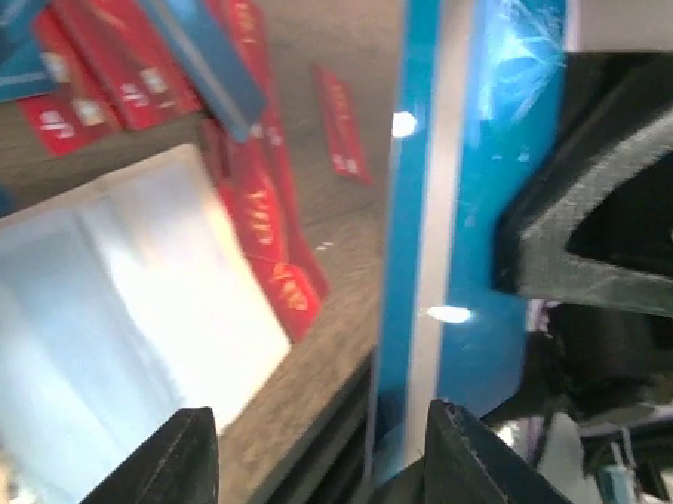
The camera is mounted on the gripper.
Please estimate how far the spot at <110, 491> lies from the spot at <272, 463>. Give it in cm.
19 cm
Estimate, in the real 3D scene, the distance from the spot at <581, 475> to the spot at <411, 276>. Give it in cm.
72 cm
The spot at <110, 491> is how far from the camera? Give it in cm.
6 cm
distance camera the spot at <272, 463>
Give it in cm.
25 cm
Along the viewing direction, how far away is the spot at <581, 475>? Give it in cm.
71 cm
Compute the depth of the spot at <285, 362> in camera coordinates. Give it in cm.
28 cm
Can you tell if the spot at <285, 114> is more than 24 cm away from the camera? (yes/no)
Yes
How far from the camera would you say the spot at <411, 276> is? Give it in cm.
10 cm
